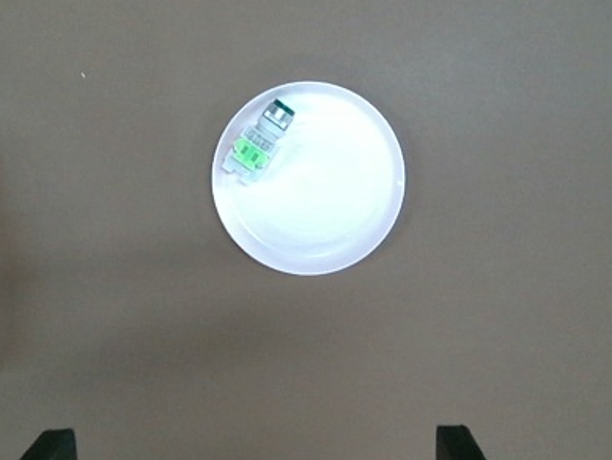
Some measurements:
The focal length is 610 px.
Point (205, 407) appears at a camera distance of sixty-three centimetres.
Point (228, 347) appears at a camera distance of sixty-two centimetres.
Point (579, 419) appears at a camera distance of sixty-two centimetres.
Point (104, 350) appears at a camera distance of sixty-two centimetres.
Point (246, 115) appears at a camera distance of fifty-eight centimetres.
